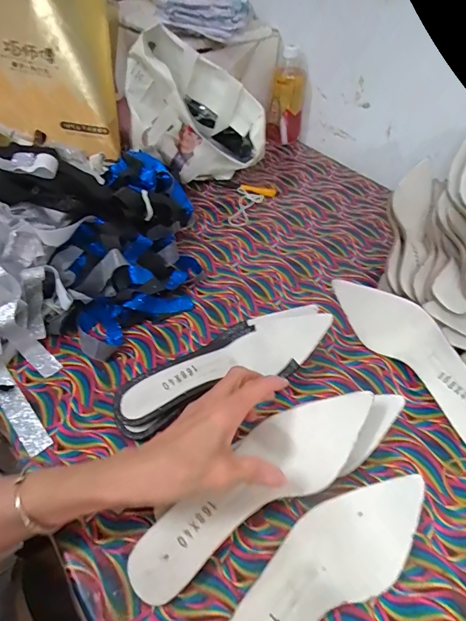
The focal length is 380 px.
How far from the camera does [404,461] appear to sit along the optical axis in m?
0.399

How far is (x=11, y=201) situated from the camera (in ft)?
1.644

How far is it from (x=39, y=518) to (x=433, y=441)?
385 mm

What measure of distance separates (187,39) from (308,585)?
0.889 metres

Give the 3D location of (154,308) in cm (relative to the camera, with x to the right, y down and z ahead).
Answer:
(-10.6, -0.3, 51.8)

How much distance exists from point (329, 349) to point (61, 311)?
13.75 inches

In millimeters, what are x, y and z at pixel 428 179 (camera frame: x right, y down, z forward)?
(317, -212, 619)

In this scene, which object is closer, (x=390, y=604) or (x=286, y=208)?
(x=390, y=604)

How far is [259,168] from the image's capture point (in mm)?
833

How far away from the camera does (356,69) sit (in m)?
0.754

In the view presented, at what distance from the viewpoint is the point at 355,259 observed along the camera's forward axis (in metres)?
0.627

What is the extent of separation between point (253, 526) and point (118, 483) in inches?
5.82

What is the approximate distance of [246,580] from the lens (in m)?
0.329

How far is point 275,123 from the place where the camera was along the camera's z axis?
0.876 metres

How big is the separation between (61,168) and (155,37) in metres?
0.372

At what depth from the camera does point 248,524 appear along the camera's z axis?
35.6 centimetres

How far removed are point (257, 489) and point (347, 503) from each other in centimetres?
8.3

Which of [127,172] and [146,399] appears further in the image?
[127,172]

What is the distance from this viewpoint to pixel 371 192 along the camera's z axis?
76.1 cm

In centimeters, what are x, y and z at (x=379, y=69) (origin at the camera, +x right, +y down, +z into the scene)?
(27.7, -45.7, 72.3)

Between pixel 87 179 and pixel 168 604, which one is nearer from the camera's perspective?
pixel 168 604

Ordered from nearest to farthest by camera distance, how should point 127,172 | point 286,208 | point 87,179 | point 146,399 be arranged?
point 146,399 < point 87,179 < point 127,172 < point 286,208

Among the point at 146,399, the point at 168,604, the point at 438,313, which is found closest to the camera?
the point at 168,604
